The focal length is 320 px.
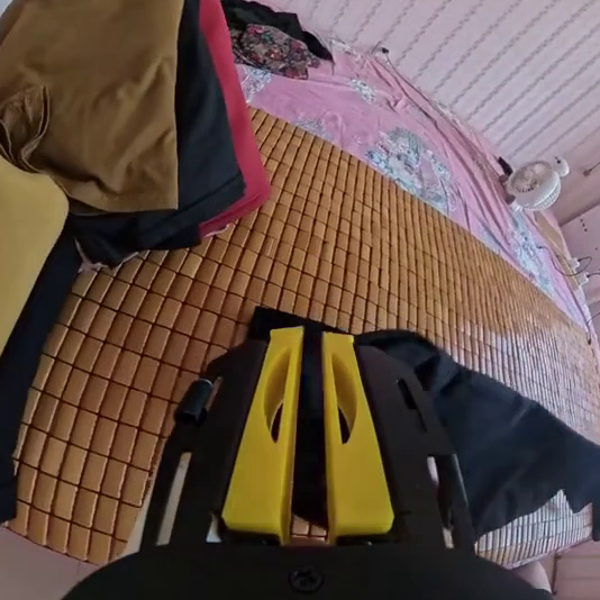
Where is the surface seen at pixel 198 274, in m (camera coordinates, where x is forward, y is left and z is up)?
(0.421, 0.139, 0.036)

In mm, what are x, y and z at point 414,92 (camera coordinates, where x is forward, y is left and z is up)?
(1280, -527, 1006)

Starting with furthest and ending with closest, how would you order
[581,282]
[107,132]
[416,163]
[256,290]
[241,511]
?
[581,282]
[416,163]
[256,290]
[107,132]
[241,511]

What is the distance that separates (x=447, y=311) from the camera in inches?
24.43

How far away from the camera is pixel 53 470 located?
9.48 inches

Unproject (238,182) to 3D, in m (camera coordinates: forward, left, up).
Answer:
(0.358, 0.073, 0.139)

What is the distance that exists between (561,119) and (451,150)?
1072 millimetres

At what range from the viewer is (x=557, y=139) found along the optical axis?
1410 mm

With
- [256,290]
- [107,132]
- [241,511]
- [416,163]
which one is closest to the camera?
[241,511]

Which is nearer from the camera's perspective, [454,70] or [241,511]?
[241,511]

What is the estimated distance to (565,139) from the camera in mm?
1383

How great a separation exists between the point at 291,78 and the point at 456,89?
1190 millimetres

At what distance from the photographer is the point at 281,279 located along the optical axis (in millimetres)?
473

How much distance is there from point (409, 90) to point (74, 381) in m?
1.645

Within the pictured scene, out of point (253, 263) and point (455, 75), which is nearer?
point (253, 263)

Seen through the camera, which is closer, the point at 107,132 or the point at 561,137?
the point at 107,132

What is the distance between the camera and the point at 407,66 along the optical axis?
4.562 ft

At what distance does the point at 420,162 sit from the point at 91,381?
1.004 m

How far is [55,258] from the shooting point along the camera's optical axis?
24.6 cm

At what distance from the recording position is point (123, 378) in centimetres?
31.9

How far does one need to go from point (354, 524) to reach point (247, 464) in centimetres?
2.8

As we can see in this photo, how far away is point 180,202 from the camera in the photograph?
0.966ft

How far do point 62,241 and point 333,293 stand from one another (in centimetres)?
37.9
